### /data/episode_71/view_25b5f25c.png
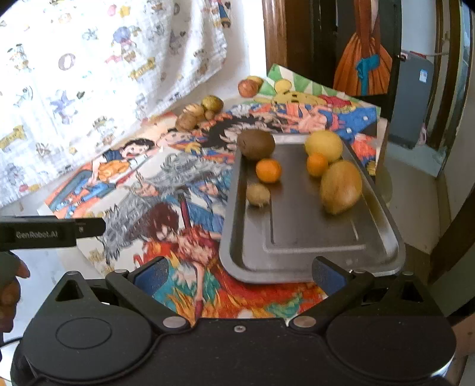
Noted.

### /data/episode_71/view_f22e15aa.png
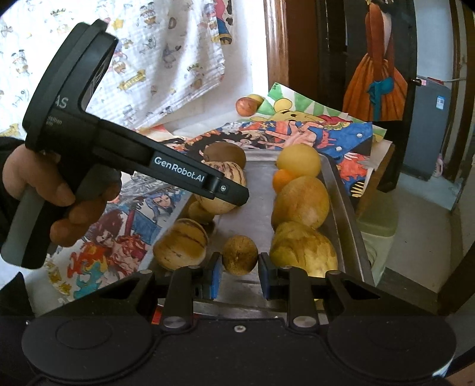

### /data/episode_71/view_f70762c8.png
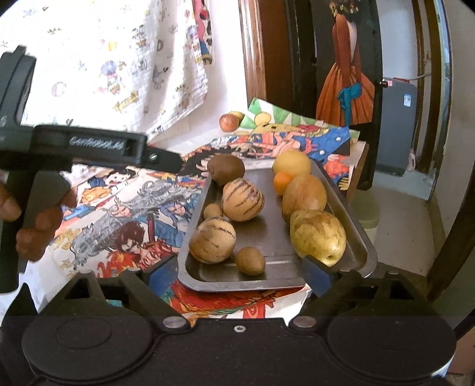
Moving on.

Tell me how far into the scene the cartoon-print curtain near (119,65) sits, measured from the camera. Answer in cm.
36.8 centimeters
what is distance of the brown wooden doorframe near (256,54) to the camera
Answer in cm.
61.0 centimeters
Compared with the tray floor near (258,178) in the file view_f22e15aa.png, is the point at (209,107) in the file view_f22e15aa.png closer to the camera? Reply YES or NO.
NO
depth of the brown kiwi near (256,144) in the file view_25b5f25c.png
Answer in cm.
33.3 centimeters
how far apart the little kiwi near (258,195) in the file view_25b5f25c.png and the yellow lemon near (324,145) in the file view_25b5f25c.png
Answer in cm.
13.7 centimeters
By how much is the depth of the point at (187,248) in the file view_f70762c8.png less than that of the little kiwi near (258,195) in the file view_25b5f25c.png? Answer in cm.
4.1 centimeters
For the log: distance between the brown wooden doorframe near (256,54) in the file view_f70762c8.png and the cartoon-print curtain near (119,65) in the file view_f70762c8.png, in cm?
44.4 centimeters
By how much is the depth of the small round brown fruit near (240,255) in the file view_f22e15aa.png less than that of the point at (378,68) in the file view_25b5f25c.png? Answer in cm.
74.8 centimeters
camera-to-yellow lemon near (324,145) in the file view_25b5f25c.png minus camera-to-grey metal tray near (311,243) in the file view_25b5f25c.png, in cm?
8.2 centimeters
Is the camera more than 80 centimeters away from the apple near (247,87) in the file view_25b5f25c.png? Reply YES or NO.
NO
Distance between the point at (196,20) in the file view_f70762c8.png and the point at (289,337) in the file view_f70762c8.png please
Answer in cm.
76.9 centimeters
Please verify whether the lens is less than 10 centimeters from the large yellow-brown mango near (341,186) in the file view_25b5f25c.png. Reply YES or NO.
NO
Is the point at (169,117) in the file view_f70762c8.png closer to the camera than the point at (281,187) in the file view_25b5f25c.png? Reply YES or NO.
NO
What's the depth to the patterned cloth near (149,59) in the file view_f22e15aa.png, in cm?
38.9 centimeters
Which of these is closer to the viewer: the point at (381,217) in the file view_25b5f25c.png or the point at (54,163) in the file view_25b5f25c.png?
the point at (381,217) in the file view_25b5f25c.png
